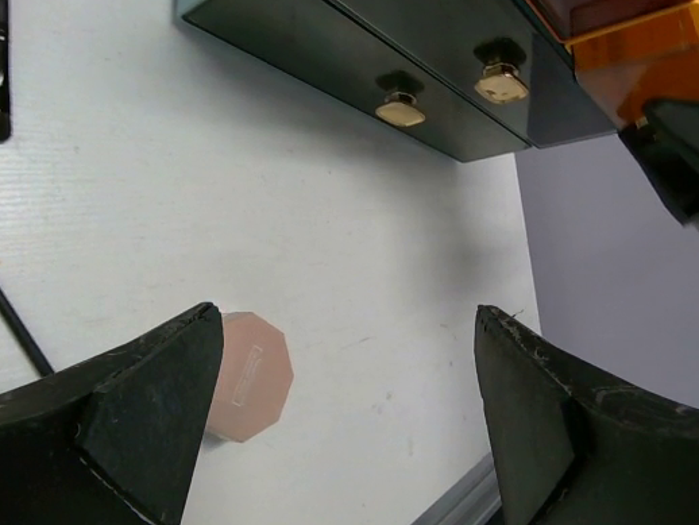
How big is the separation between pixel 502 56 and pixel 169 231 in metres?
0.225

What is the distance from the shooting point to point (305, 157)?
1.218 feet

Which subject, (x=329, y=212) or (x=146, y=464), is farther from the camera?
(x=329, y=212)

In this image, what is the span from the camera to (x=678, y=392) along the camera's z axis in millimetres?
636

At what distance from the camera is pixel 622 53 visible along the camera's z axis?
1.041 feet

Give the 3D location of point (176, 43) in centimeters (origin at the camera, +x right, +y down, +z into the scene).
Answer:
(-9.8, -12.4, 29.9)

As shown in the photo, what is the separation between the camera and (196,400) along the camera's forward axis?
0.422 feet

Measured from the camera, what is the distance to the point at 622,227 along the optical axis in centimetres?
65.1

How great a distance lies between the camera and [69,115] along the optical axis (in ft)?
0.825

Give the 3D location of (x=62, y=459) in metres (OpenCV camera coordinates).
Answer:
(-0.040, 0.027, 0.074)

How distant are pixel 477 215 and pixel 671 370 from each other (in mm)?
327

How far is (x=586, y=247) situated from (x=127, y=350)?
675 millimetres

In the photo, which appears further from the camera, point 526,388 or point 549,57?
point 549,57

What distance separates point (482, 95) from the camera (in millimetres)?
343

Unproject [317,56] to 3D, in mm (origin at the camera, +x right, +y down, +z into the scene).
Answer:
(-20, -130, 332)

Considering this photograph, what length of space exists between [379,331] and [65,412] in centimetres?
34.9

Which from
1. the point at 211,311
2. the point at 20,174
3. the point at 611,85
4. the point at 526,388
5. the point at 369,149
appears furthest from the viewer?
the point at 369,149

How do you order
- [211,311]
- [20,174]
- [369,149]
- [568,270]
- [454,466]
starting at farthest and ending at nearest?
1. [568,270]
2. [454,466]
3. [369,149]
4. [20,174]
5. [211,311]

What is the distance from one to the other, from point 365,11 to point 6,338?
233mm

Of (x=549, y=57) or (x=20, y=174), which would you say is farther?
(x=549, y=57)

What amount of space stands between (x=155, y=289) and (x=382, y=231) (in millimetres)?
204

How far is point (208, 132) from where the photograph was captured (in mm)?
311

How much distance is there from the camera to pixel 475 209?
564 mm
